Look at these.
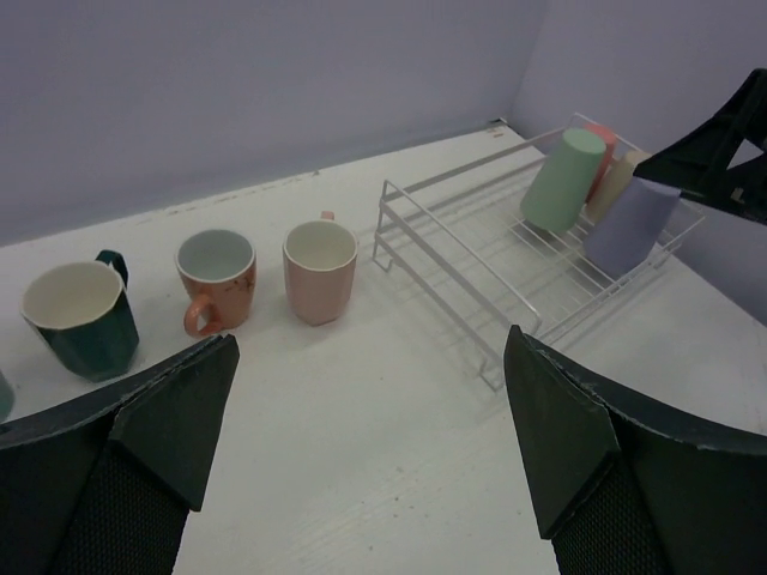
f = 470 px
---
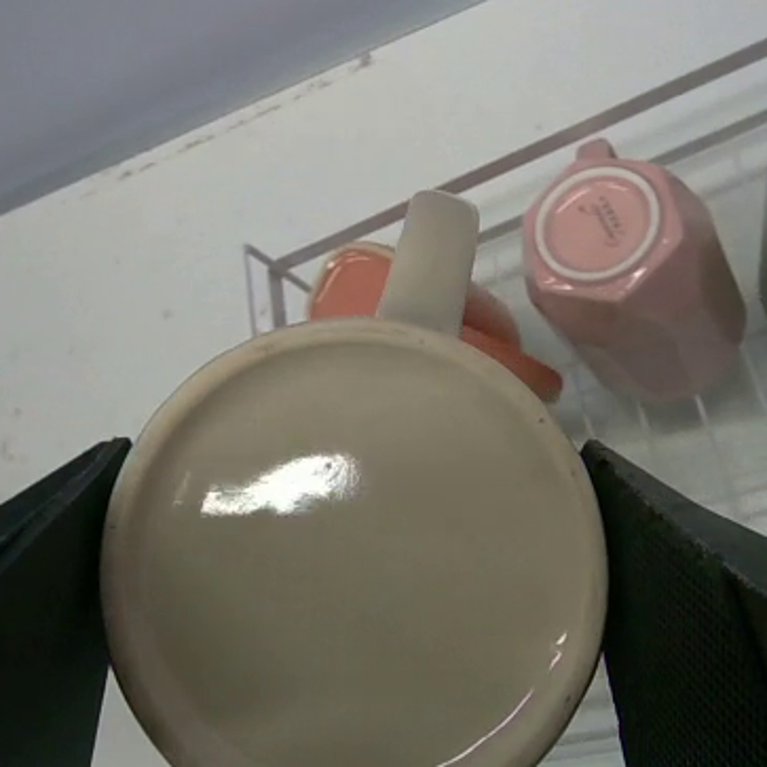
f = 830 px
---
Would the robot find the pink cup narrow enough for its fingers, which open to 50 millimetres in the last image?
No

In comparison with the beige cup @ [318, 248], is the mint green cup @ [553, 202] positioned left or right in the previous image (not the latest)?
right

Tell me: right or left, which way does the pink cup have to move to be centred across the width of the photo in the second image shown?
left

